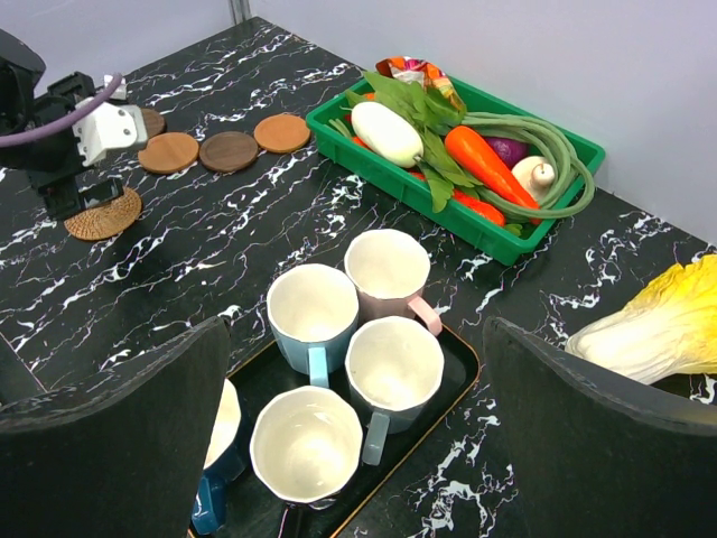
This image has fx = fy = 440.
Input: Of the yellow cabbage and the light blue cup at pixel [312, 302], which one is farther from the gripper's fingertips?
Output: the yellow cabbage
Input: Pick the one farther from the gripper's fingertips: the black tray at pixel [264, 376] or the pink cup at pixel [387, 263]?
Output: the black tray
